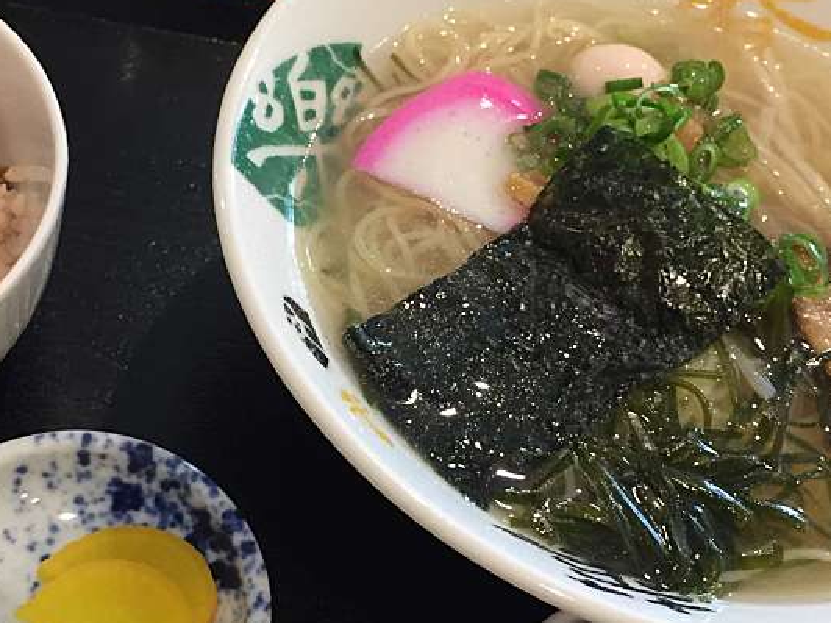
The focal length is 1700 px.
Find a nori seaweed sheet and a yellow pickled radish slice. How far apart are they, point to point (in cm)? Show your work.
Nori seaweed sheet: pixel (563, 314), depth ≈ 41.5 cm
Yellow pickled radish slice: pixel (119, 619), depth ≈ 40.3 cm
Difference in the image plane ≈ 12.9 cm
Depth difference = 41.5 − 40.3 = 1.2 cm
Straight-line distance = √(difference in the image plane² + depth difference²) = √(12.9² + 1.2²) = 13.0 cm
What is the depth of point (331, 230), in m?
0.442
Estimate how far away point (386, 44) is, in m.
0.470
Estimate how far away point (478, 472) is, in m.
0.393
